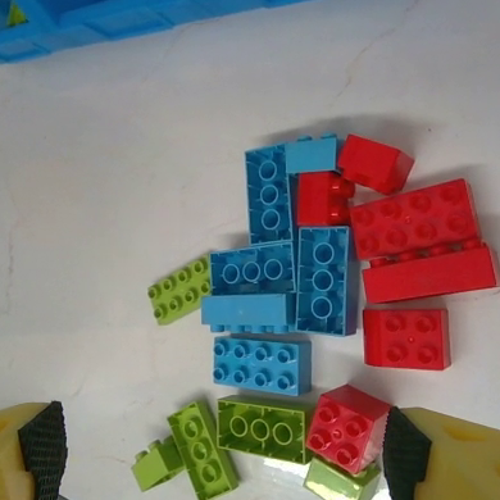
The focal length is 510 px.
Q1. The light blue lego @ (276, 367) vs. the lime green brick @ (176, 294): which is farther from the gripper fingertips?
A) the lime green brick
B) the light blue lego
A1. A) the lime green brick

Q2. Left or right: which lateral move takes the gripper toward the red lego @ (350, 418)?
A) right
B) left
A2. A) right

Q3. Should the red lego @ (350, 418) go down or up in the frame in order to reach the lime green brick @ (176, 294)?
A) up
B) down
A3. A) up

